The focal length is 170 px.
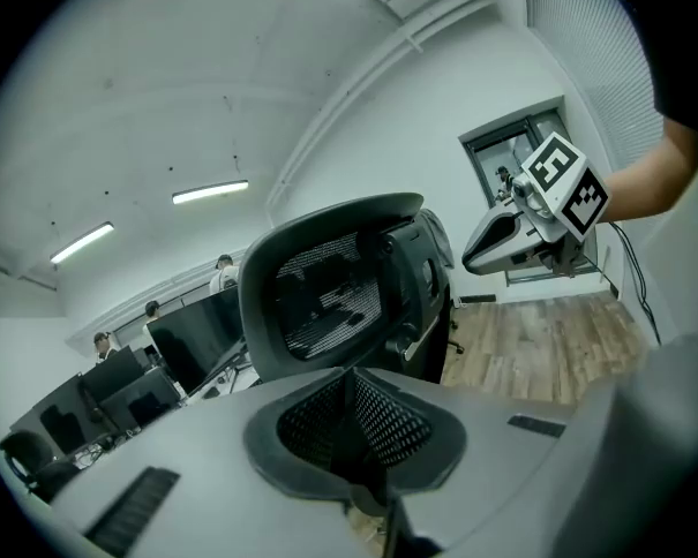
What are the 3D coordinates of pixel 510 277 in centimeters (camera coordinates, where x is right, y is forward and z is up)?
(200.7, 170.3, 2.8)

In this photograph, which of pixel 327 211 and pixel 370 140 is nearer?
pixel 327 211

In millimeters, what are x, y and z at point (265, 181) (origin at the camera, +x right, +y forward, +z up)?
(-1979, 3614, 2338)

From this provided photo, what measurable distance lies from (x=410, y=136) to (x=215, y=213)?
3967mm

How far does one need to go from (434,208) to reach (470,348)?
61.91 inches

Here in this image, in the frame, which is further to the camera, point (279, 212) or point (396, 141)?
point (279, 212)

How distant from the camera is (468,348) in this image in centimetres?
131.0

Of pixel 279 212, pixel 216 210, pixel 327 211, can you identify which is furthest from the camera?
pixel 279 212

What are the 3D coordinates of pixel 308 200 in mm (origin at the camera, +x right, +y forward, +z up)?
(-820, 3317, 1613)

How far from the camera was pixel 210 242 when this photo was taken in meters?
3.13

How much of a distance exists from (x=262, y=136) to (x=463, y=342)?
13.035ft

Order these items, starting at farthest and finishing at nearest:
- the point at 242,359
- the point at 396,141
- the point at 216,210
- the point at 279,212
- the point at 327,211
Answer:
the point at 279,212 > the point at 216,210 > the point at 396,141 > the point at 242,359 > the point at 327,211

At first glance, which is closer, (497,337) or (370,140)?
(497,337)

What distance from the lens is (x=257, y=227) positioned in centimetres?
384.7

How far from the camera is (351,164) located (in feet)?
7.70

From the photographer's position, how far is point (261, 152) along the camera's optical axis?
2.60m

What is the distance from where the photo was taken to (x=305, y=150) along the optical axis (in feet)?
7.74

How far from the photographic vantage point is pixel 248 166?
278.5cm

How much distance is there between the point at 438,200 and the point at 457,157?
1.689 ft

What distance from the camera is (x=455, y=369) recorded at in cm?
118.7

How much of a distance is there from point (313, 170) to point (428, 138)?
2109 millimetres

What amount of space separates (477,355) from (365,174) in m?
2.55

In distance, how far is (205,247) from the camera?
10.047 ft
